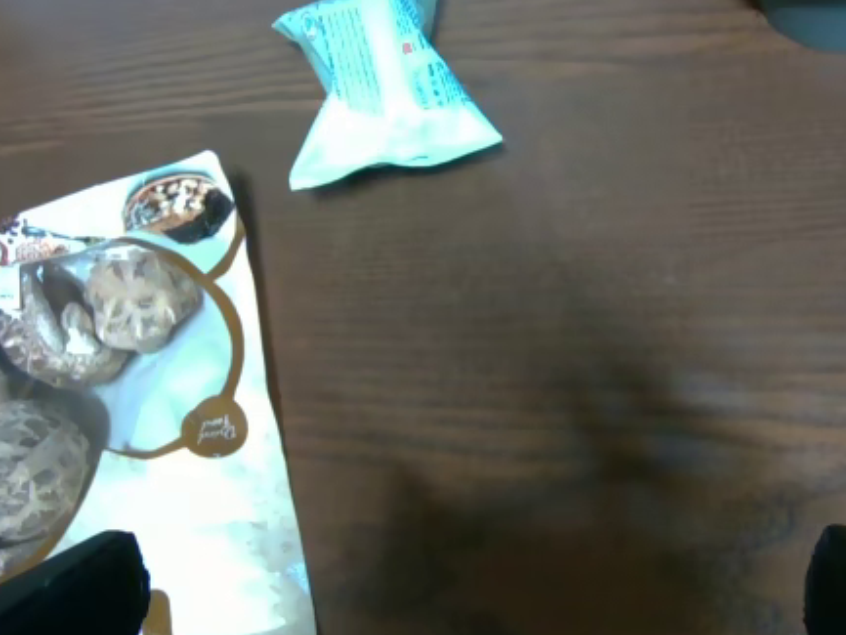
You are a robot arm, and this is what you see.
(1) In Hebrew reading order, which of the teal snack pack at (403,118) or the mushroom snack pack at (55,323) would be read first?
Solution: the teal snack pack
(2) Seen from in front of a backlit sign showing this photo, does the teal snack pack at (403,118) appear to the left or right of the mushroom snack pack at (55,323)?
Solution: right
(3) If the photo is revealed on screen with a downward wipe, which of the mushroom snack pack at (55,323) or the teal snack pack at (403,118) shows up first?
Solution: the teal snack pack
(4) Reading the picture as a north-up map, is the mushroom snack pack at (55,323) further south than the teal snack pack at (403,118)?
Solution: yes
